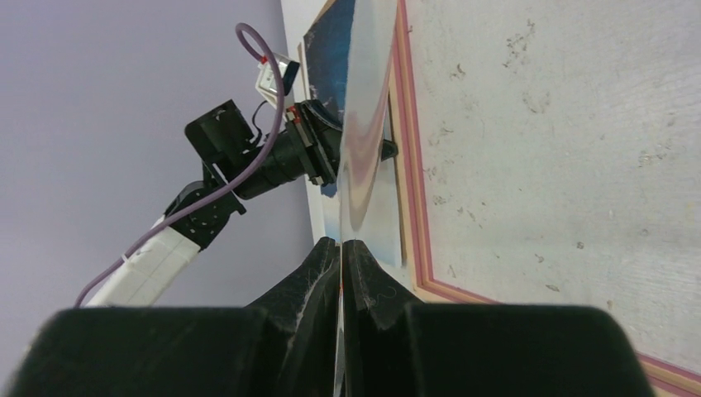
What is the depth value of the spot at (x=681, y=359)? Measure in cm. Spell it out.
Answer:
Twenty-one centimetres.
How much deeper does the spot at (x=186, y=55) sit in the image than the spot at (x=493, y=222)? Measure in cm. Spell it out.
Answer:
Forty-three centimetres.
Tell me how far into the scene the spot at (x=317, y=131) sits, measured from the camera. Measure in cm. Spell it out.
Answer:
Forty-one centimetres.
I'm wondering how far the spot at (x=511, y=214) is from the spot at (x=493, y=222). Measure in cm. Spell it out.
Answer:
Two centimetres.
Give me the range from the camera to the spot at (x=511, y=214). Measure in cm. Spell it out.
Answer:
Thirty-one centimetres.
distance from camera to the spot at (x=530, y=149)? Measure in cm. Spell it out.
Answer:
Twenty-eight centimetres.
What's the range from the camera to the spot at (x=286, y=102)? Measure in cm. Spell it out.
Answer:
Forty-two centimetres.
What is the Euclidean distance between the spot at (x=186, y=55) and the spot at (x=530, y=149)? Measure in cm. Spell it out.
Answer:
Seventy-three centimetres.
